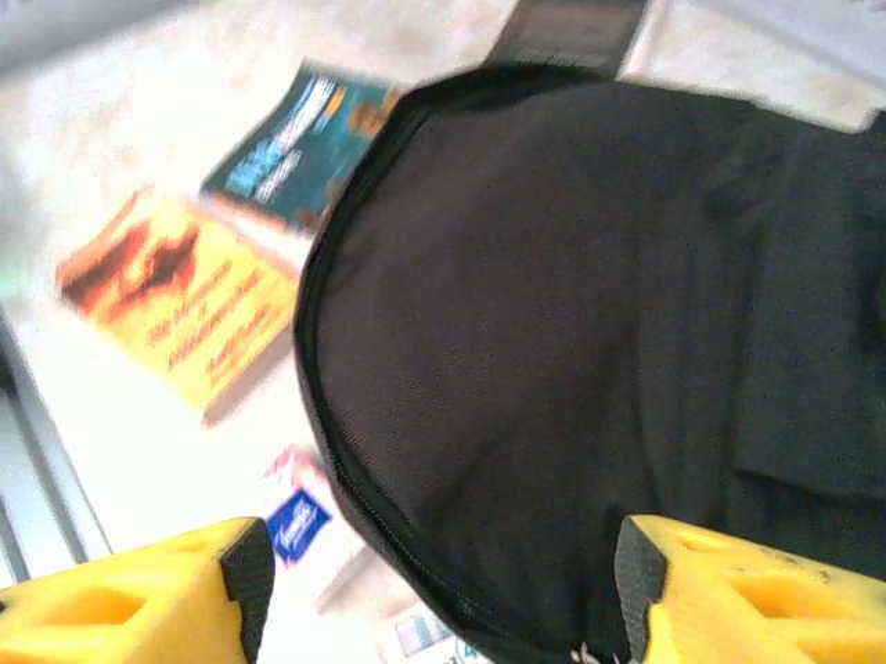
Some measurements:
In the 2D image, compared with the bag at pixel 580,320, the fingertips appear lower.
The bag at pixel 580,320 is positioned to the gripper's right.
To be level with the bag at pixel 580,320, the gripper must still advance 132 mm.
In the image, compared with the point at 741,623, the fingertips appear higher.
